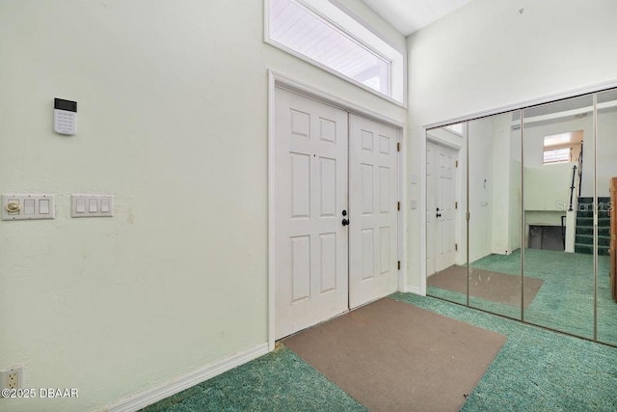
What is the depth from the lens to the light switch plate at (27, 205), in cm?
113.1
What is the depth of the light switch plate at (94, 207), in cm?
127.0
